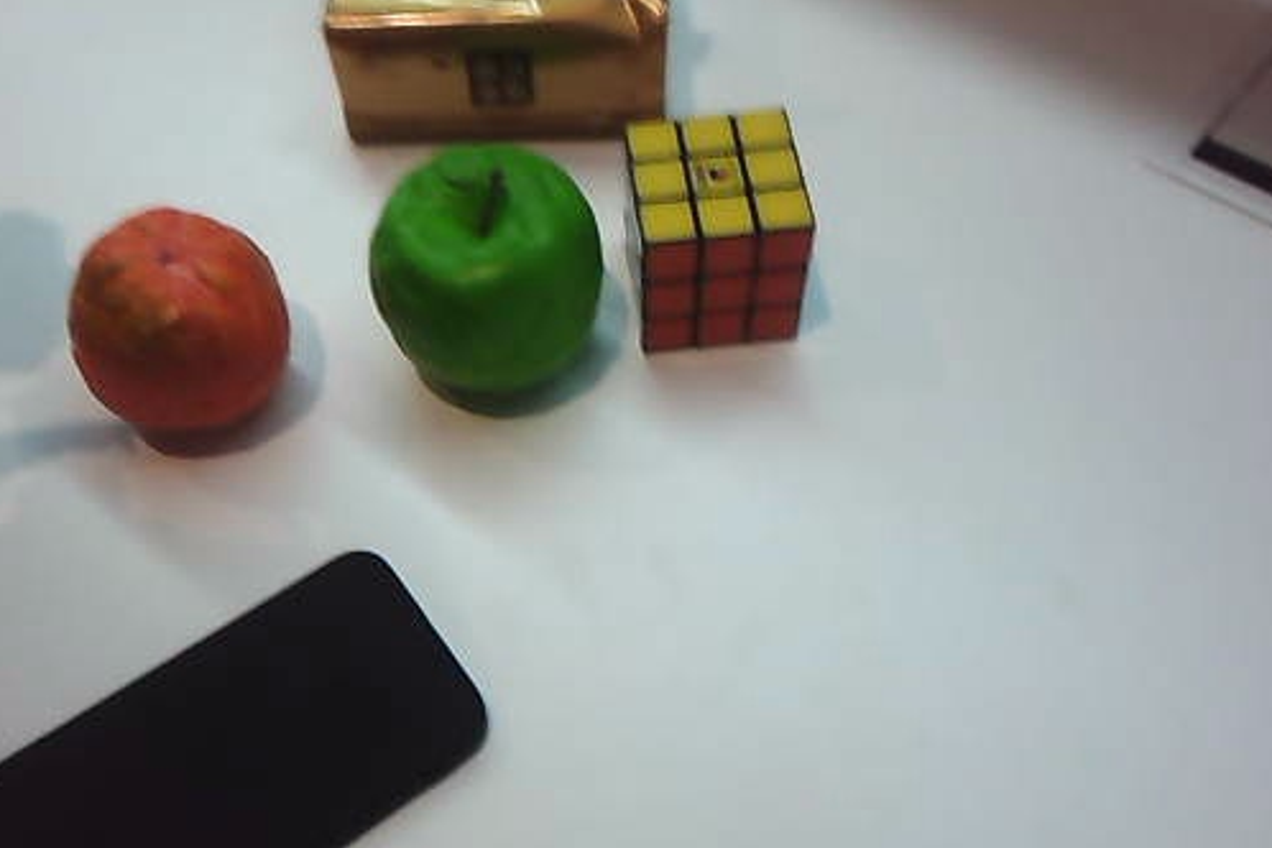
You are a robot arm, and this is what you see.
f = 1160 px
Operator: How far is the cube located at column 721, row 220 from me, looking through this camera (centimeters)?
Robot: Around 38.2 cm.
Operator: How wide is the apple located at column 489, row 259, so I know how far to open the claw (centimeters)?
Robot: Around 7.6 cm.
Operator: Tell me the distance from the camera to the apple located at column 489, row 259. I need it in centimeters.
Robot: Around 36.8 cm.
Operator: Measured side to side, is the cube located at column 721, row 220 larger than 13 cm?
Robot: No.
